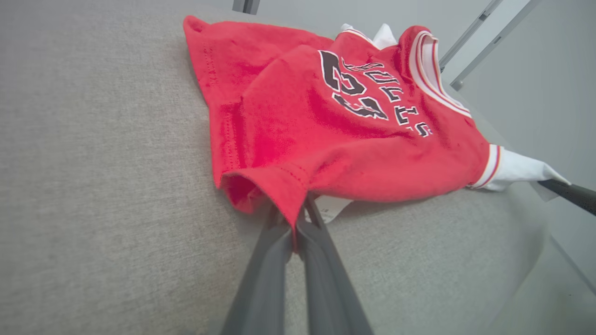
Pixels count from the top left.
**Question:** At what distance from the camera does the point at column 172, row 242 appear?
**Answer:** 4.7 in.

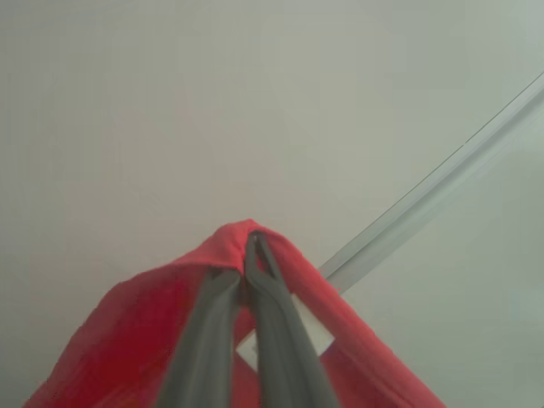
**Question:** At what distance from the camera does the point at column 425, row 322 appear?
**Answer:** 20.6 in.

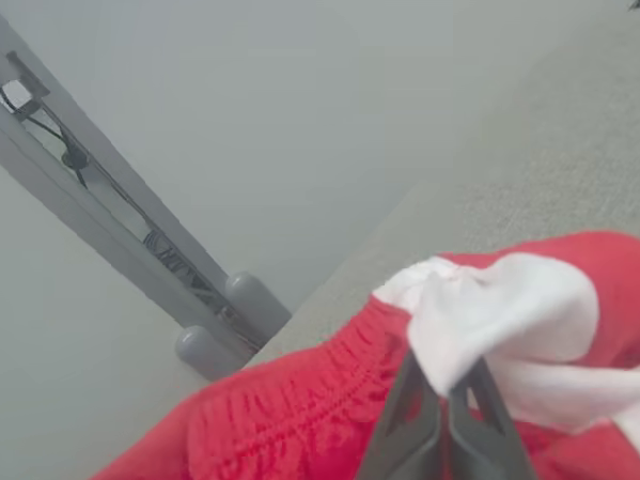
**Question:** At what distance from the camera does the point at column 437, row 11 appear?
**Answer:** 26.2 in.

